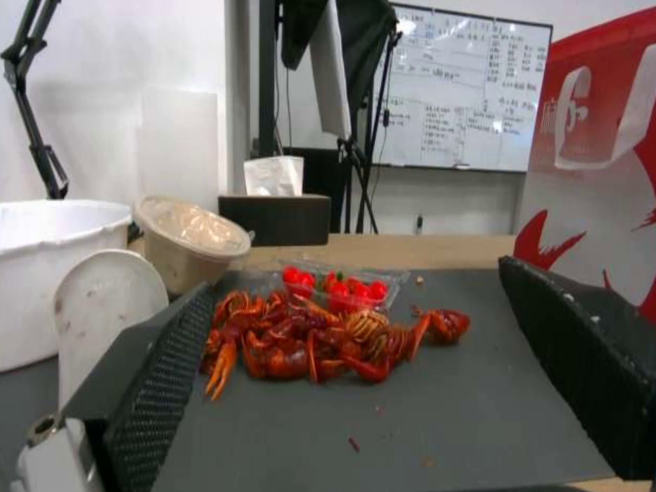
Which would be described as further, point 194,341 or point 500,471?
point 500,471

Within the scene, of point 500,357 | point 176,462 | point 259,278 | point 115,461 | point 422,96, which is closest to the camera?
point 115,461

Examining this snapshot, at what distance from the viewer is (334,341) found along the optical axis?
0.338 metres

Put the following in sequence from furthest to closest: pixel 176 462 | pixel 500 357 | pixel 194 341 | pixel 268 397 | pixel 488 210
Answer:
1. pixel 488 210
2. pixel 500 357
3. pixel 268 397
4. pixel 176 462
5. pixel 194 341

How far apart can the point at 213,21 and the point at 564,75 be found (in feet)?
2.119

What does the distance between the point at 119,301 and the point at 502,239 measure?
875mm

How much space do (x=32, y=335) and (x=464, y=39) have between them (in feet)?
9.477

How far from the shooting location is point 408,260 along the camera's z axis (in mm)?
676

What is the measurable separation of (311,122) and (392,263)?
2.076 metres

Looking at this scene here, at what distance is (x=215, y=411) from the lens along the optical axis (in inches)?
10.86

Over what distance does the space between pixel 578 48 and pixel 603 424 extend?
549 mm

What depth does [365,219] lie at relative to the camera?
2934 millimetres

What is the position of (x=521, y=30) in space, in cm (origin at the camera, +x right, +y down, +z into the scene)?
(150.0, -124.9, 265.3)

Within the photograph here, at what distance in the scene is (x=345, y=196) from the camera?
8.947 feet

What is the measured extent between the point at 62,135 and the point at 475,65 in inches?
106.34

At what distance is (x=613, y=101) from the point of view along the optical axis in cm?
43.2

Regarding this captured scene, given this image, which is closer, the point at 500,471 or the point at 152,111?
the point at 500,471

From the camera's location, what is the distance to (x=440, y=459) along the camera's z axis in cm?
24.5

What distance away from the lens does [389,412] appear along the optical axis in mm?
287

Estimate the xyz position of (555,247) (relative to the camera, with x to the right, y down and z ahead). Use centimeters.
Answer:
(34.5, 0.1, 51.8)

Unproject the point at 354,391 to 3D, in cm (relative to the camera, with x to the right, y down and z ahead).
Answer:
(2.4, 9.9, 31.0)

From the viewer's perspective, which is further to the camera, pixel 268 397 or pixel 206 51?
pixel 206 51

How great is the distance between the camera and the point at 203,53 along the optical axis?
0.723m
